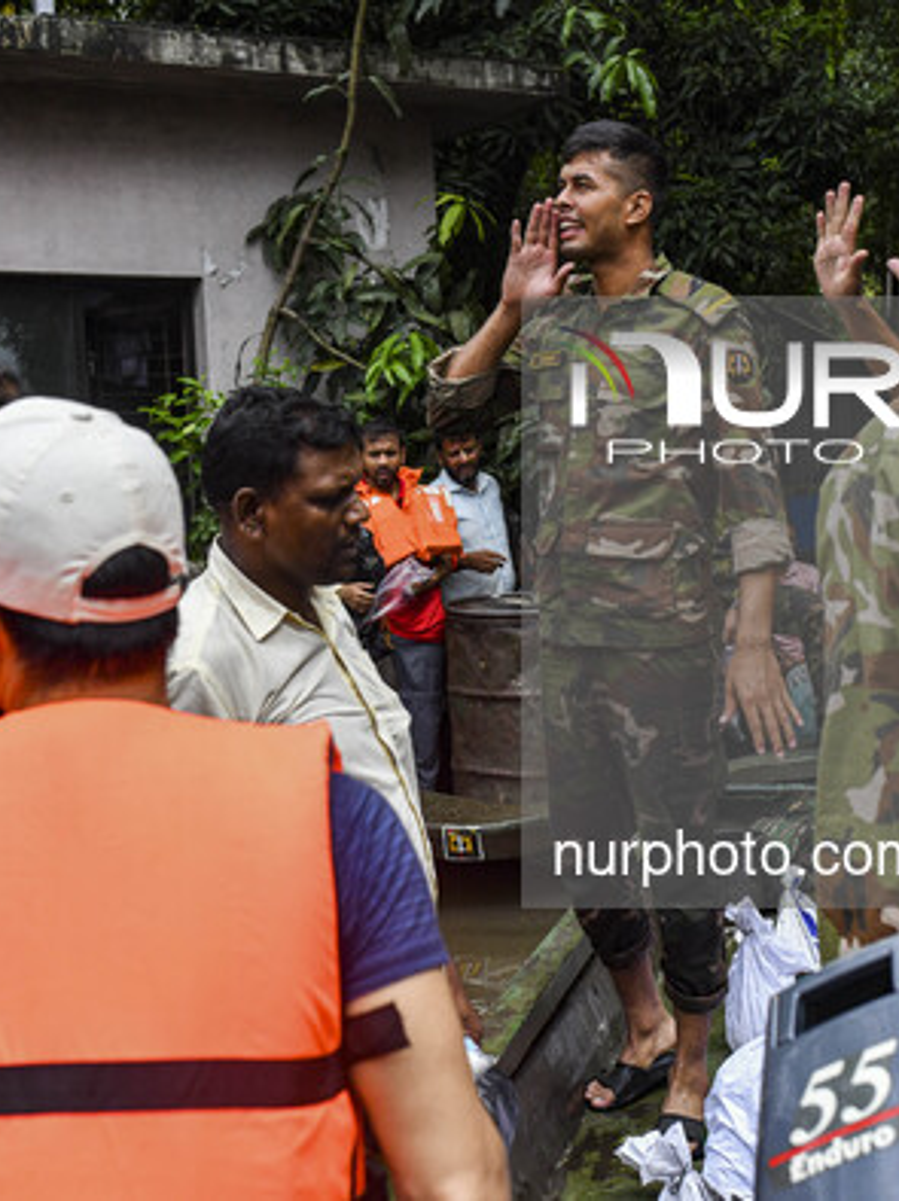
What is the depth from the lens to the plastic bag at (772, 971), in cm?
369.5
